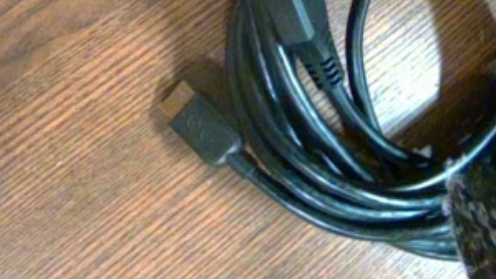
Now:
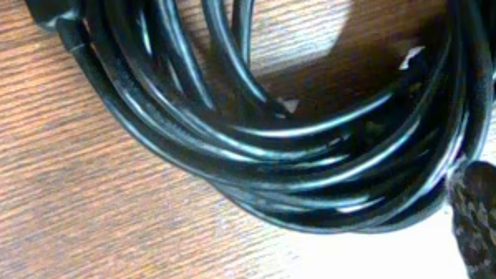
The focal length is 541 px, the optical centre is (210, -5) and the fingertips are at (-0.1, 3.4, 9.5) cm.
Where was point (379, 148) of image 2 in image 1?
out of view
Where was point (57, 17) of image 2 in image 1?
[225, 153]
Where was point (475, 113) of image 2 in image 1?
out of view
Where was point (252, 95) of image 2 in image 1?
[393, 155]
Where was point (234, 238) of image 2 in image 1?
out of view
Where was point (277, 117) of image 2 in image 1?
[421, 166]
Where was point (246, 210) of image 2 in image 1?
[428, 256]
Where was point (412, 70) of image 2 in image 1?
out of view
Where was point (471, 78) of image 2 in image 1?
out of view
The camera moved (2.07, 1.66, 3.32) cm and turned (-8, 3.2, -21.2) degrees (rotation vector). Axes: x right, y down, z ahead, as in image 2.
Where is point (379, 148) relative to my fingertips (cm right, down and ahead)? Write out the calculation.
In image 1: out of view, so can't triangulate
Depth ≈ 15.2 cm
Right of the camera = (x - centre x) · depth / focal length = (379 - 210) · 15.2 / 541 = 4.7 cm
Down from the camera = (y - centre y) · depth / focal length = (148 - (-5)) · 15.2 / 541 = 4.3 cm
Offset = (right, down, depth) - fingertips = (4.7, 4.3, 15.2) - (-0.1, 3.4, 9.5) = (4.8, 0.9, 5.7) cm
Between the fingers? no
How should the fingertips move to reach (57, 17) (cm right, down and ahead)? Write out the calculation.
In image 1: (225, 153)
Lens distortion: small
Corrected for the turn = (225, 153) rotated by (8, -3.2, 21.2) degrees = (152, 65)
Shift in x = 152 - 57 = 95 px
Pixels from centre = 152 - 210 = -58 px
Depth = (focal length · move right - pixels from centre · move ahead) / shift = (541 · 2.07 - (-58) · 3.32) / 95 = (1119.87 - (-192.56)) / 95 = 1312.43 / 95 = 13.8 cm
Right of the camera = (x - centre x) · depth / focal length = (57 - 210) · 13.8 / 541 = -3.9 cm
Down from the camera = (y - centre y) · depth / focal length = (17 - (-5)) · 13.8 / 541 = 0.6 cm
Offset = (right, down, depth) - fingertips = (-3.9, 0.6, 13.8) - (-0.1, 3.4, 9.5) = (-3.8, -2.8, 4.3) cm
Between the fingers? no
